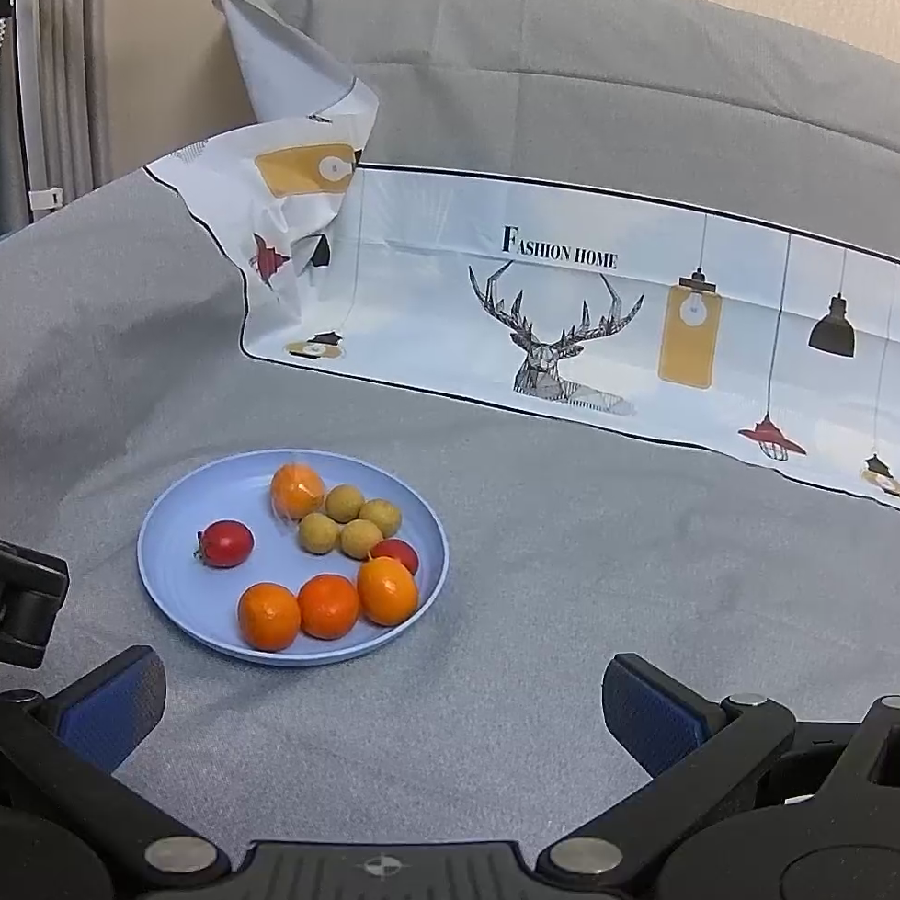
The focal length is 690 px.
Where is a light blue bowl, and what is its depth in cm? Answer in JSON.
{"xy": [195, 595], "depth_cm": 40.6}
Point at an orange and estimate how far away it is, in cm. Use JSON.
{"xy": [266, 608], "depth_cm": 36.7}
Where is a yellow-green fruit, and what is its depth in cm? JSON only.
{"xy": [358, 537], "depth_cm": 44.1}
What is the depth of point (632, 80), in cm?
59.0
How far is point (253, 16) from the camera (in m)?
0.661
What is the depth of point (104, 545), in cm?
42.6
